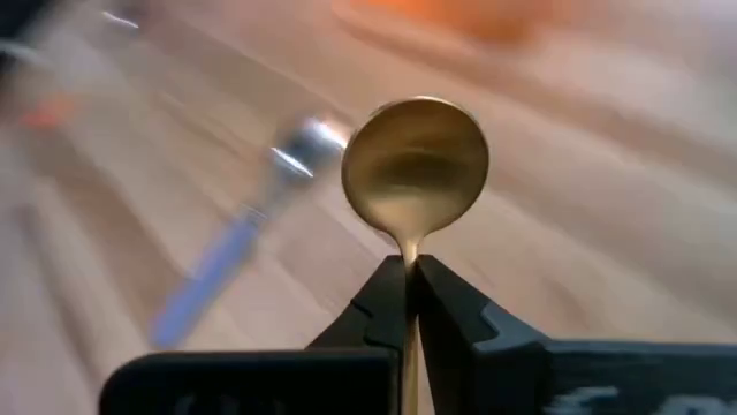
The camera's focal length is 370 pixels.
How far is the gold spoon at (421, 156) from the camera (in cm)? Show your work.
Physical size ≈ 4.2 cm
Endpoints: (372, 226), (457, 106)
Apparent size = √((457 − 372)² + (226 − 106)²) = 147 px
Depth = focal length × physical size ÷ apparent size = 370 × 4.2 ÷ 147 = 10.6 cm
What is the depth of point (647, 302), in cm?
13.6
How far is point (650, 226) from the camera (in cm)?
14.3
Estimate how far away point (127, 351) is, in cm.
21.9
